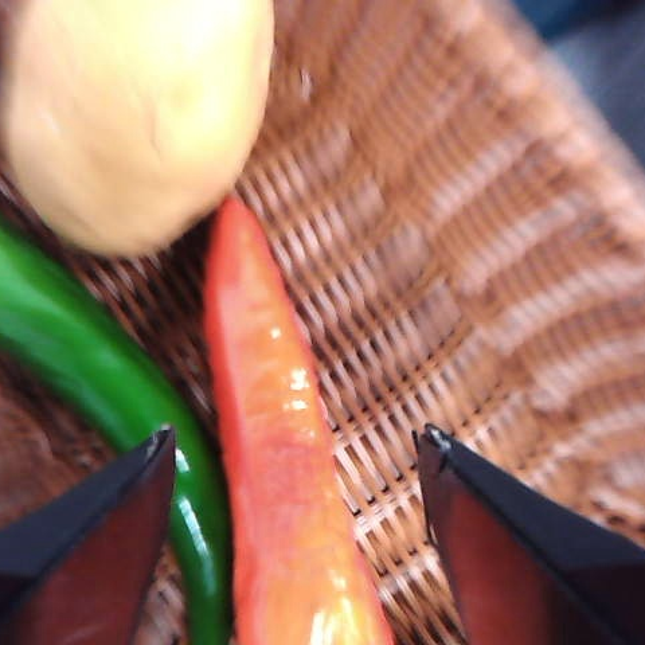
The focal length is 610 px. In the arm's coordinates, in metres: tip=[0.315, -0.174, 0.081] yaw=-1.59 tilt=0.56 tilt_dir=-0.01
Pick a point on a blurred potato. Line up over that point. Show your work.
Blurred potato: pixel (135, 114)
Where the gripper would land: (301, 446)
Offset right in the image ≈ -0.039 m
Offset up in the image ≈ 0.079 m
Image right, in the arm's axes = (cos(yaw), sin(yaw)) = (cos(-1.59), sin(-1.59)) = (-0.019, -1.000)
Image up, in the arm's axes = (-sin(yaw), cos(yaw)) = (1.000, -0.019)
Move = offset right × image right + offset up × image up = -0.039 × (-0.019, -1.000) + 0.079 × (1.000, -0.019) = (0.080, 0.037) m
Target = tip + move = (0.315, -0.174) + (0.080, 0.037) = (0.395, -0.137) m
Length of the move = √(0.080² + 0.037²) = 0.088 m
Lined up before moving (within 0.02 m)? 0.088 ≥ 0.02, so no
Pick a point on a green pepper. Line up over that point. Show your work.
Green pepper: pixel (35, 324)
Where the gripper would land: (301, 446)
Offset right in the image ≈ -0.071 m
Offset up in the image ≈ 0.033 m
Image right, in the arm's axes = (cos(yaw), sin(yaw)) = (cos(-1.59), sin(-1.59)) = (-0.019, -1.000)
Image up, in the arm's axes = (-sin(yaw), cos(yaw)) = (1.000, -0.019)
Move = offset right × image right + offset up × image up = -0.071 × (-0.019, -1.000) + 0.033 × (1.000, -0.019) = (0.034, 0.070) m
Target = tip + move = (0.315, -0.174) + (0.034, 0.070) = (0.349, -0.104) m
Length of the move = √(0.034² + 0.070²) = 0.078 m
Lined up before moving (within 0.02 m)? 0.078 ≥ 0.02, so no
